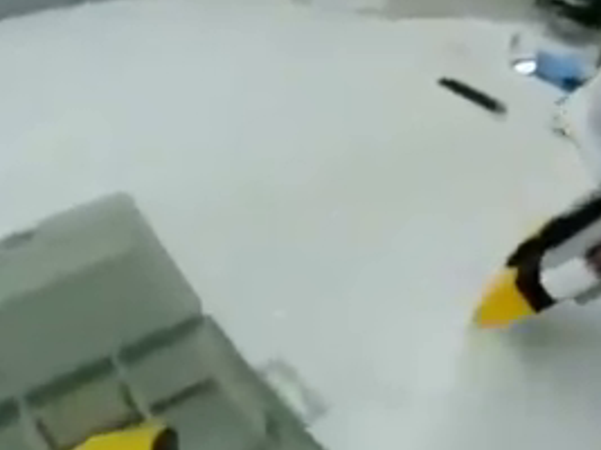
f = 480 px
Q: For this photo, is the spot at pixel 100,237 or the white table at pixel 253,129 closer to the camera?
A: The spot at pixel 100,237
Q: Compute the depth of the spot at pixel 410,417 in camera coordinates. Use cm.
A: 24.3 cm
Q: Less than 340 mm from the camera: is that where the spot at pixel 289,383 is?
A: Yep
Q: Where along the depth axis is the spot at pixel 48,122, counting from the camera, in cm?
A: 47.7 cm
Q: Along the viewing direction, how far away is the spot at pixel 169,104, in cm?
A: 52.9 cm
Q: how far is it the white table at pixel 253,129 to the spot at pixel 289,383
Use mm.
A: 306 mm
